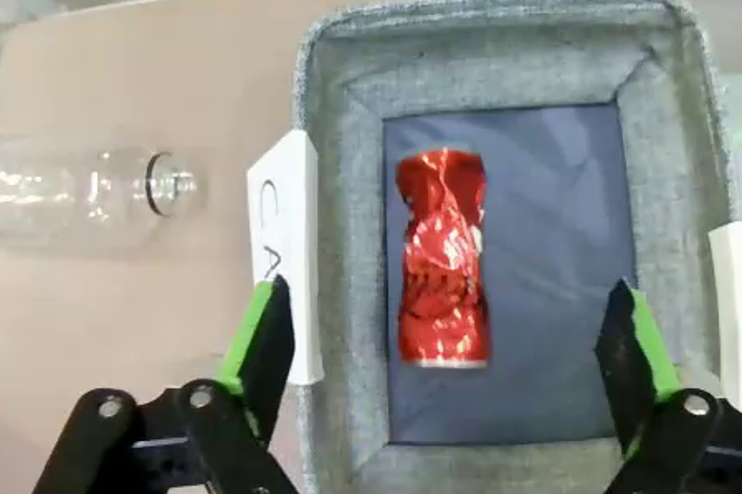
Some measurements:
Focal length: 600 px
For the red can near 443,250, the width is 4.3 centimetres.
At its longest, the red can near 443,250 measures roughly 11.8 centimetres.
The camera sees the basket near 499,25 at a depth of 33.3 centimetres.
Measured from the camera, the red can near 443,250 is 32.8 centimetres away.
